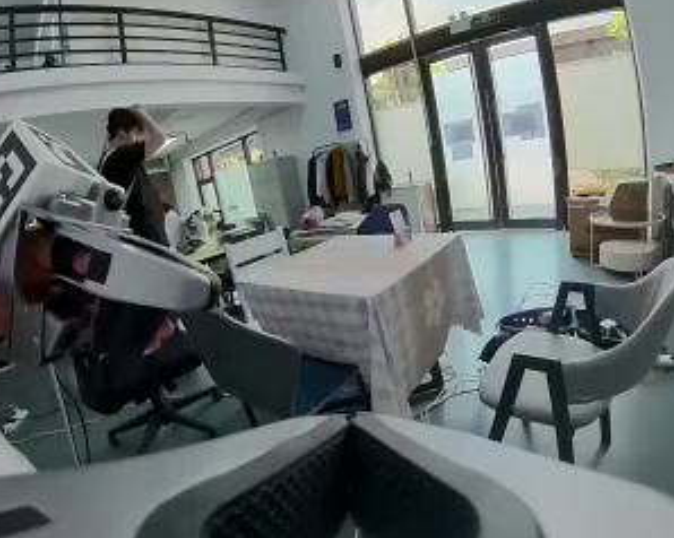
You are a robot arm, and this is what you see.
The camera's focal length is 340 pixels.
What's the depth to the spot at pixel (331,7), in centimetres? 439.0 centimetres or so.
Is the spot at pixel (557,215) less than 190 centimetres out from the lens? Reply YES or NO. NO
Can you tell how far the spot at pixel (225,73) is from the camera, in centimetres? 408.5 centimetres, roughly.
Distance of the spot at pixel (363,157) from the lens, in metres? 4.590 metres.
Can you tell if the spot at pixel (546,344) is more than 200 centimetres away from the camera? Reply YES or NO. NO
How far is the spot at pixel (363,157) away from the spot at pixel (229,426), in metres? That's roughly 3.909 metres.
